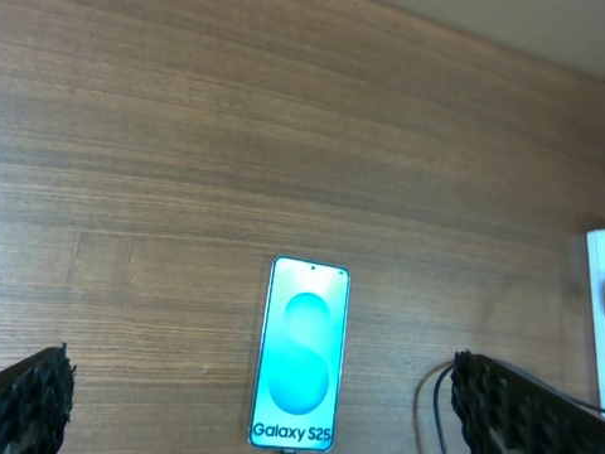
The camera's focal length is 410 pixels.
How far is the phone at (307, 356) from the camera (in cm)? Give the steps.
Physical size ≈ 7.0 cm
Endpoints: (259, 350), (342, 361)
Size in pixels = √((342 − 259)² + (361 − 350)²) = 84 px
Distance = focal length × physical size ÷ size in pixels = 410 × 7.0 ÷ 84 = 34.2 cm
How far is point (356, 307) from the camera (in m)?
0.359
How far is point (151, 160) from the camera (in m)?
0.328
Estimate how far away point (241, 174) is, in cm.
35.0
